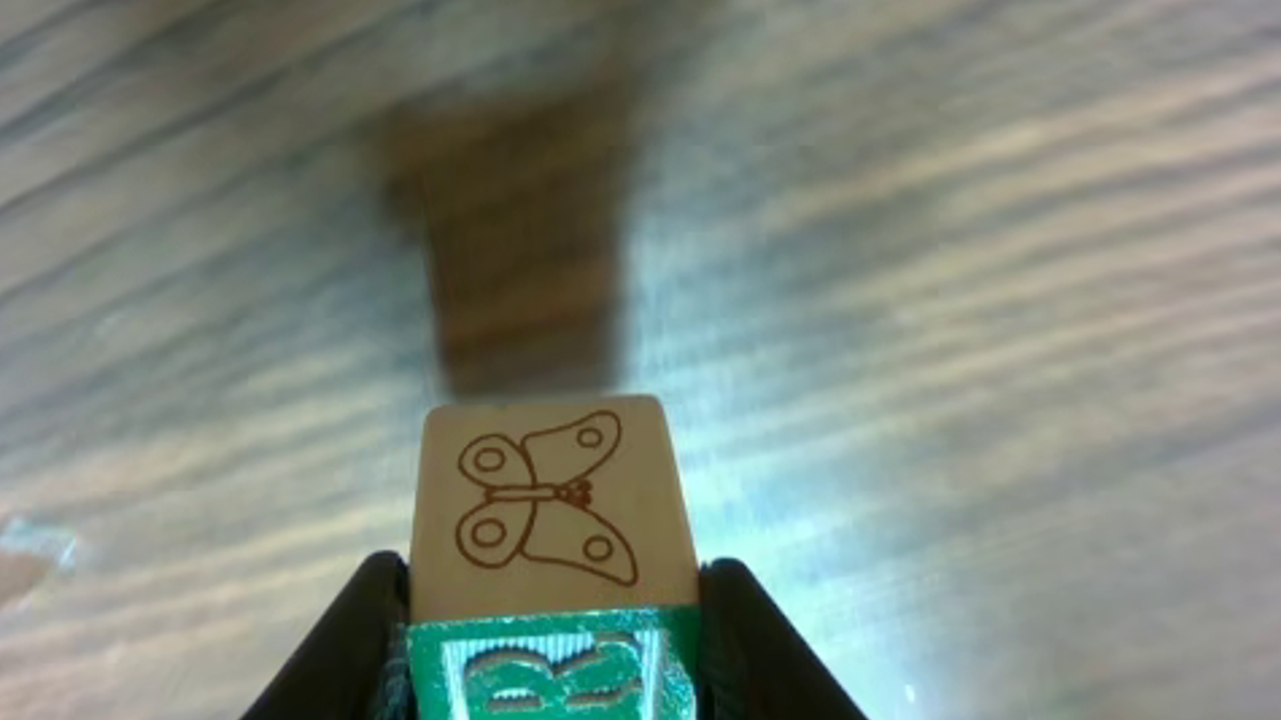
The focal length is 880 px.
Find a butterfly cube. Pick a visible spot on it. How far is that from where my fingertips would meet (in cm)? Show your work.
Where the fingertips would meet: pixel (583, 602), depth ≈ 9.5 cm
Butterfly cube: pixel (554, 551), depth ≈ 8.9 cm
Forward = object depth − fingertip depth = 8.9 − 9.5 = -0.6 cm
Right of the fingertips ≈ -0.3 cm
Down from the fingertips ≈ -0.8 cm
Total distance = √(forward² + right² + down²) = √((-0.6)² + (-0.3)² + (-0.8)²) = 1.0 cm
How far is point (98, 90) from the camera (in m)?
0.10
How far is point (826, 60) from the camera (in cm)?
10.2
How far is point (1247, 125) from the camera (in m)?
0.11
